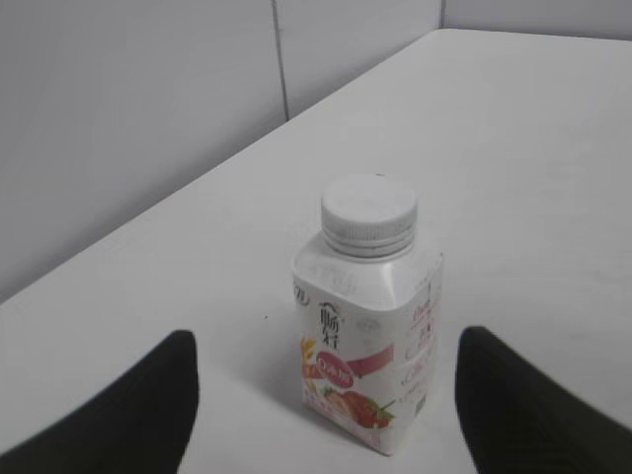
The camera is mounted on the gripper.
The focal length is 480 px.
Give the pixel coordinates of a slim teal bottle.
can't see any slim teal bottle
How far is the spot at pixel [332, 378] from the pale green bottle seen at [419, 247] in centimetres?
not in the image
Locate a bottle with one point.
[370, 347]
